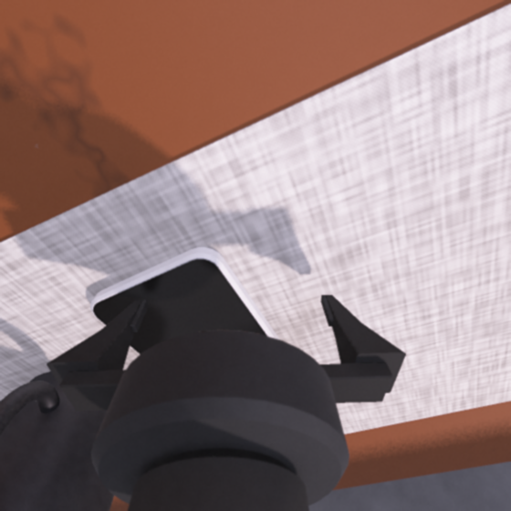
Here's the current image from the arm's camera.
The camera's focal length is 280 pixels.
**Question:** What is the remaining forward travel for the fingers to reach the spot at (317, 189)?
**Answer:** 1.1 cm.

**Question:** Which way is the spot at (406, 135) from the fingertips, left or right, and how far?
**Answer:** Right: 6.8 cm.

**Question:** What lateral offset separates the spot at (390, 70) from the gripper's fingertips?
**Answer:** Right: 5.6 cm.

**Question:** Please estimate how far the spot at (390, 70) lies ahead of the gripper tips along its pointing axis.
**Answer:** 1.0 cm.

**Question:** Approach-axis distance from fingertips to the spot at (406, 135), please.
**Answer:** 1.0 cm.

**Question:** Would the gripper have to move left or right to meet the spot at (317, 189)?
**Answer:** Right.

